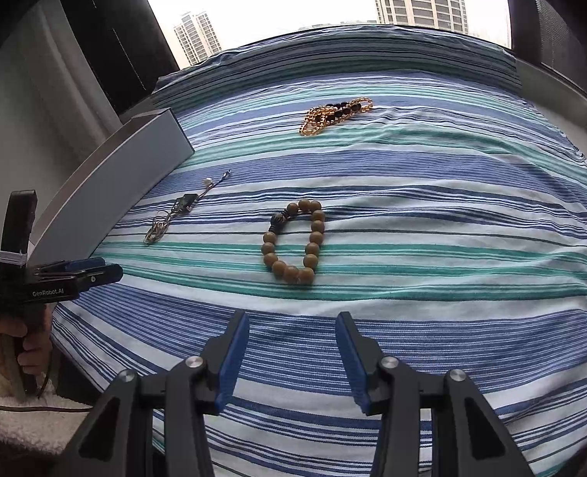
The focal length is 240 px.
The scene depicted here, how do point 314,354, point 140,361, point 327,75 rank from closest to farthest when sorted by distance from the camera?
point 314,354 < point 140,361 < point 327,75

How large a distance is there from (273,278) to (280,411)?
99 millimetres

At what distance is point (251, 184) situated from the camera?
266 millimetres

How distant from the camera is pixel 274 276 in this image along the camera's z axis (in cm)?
18.3

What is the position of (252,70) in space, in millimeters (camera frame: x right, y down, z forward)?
(-113, -480, 543)

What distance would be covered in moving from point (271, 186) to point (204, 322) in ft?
0.51

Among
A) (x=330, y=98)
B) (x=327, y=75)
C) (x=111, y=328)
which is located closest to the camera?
(x=111, y=328)

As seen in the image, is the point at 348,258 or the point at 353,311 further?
the point at 348,258

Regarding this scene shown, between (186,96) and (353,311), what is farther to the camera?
(186,96)

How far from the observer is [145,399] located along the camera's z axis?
57 millimetres

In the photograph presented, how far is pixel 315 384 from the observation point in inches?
4.97

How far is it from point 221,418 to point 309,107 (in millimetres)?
446

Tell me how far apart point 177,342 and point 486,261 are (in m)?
0.26

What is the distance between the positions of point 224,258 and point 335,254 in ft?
0.32

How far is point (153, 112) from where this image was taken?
0.34 meters

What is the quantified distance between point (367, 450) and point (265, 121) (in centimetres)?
44.4

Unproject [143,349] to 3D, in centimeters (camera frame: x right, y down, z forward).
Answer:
(-13.8, 9.9, 16.8)

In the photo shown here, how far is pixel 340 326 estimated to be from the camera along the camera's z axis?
106 millimetres

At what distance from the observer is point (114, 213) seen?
1.010ft

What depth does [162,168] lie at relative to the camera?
346 mm

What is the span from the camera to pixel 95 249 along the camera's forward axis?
0.30m

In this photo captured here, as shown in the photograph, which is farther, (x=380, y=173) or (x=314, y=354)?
(x=380, y=173)

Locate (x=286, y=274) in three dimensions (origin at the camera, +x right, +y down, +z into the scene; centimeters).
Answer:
(-0.5, 2.7, 17.4)
